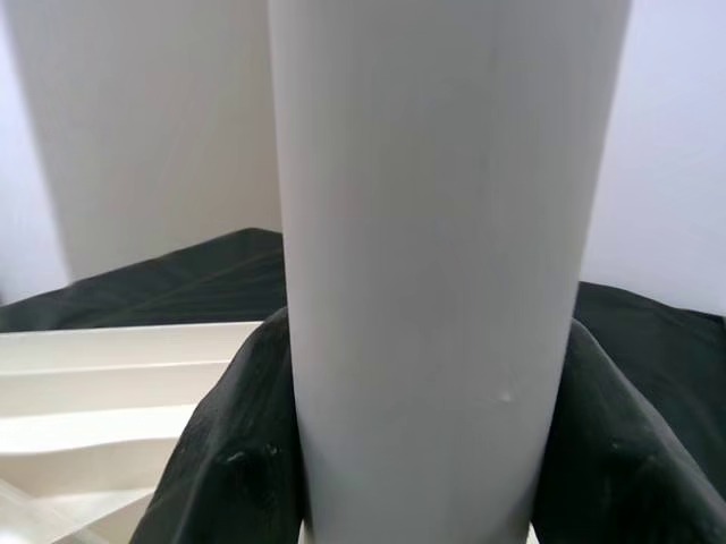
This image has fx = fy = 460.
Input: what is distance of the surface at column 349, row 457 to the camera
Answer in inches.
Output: 2.4
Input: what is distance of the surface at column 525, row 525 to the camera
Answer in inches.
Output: 2.6
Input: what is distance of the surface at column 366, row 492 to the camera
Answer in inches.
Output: 2.4
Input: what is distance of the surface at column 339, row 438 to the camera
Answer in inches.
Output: 2.4
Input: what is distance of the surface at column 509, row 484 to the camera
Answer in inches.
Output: 2.4
